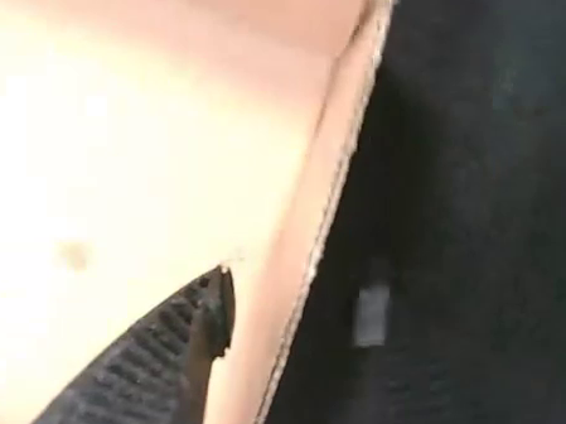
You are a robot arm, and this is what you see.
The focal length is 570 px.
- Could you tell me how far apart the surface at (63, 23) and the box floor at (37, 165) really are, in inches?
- about 1.6 in
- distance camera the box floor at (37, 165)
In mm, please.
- about 160 mm
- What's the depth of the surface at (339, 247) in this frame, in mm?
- about 160 mm
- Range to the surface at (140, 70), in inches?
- about 6.2 in
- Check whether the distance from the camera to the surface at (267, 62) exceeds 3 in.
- yes
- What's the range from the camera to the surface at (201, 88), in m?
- about 0.158 m
